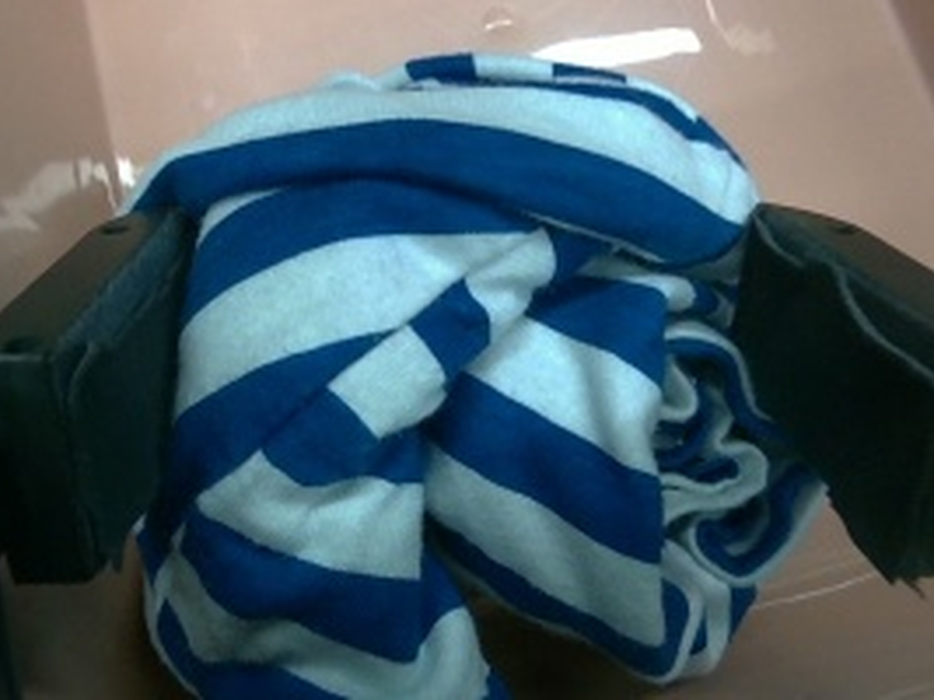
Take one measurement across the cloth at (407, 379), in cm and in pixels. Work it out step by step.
Actual size ≈ 7.4 cm
Opposite edges: (178, 386), (741, 369)
Size in pixels = sqrt((741 - 178)^2 + (386 - 369)^2) = 563 px
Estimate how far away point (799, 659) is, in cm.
14.4
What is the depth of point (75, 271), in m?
0.084
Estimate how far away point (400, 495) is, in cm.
8.9
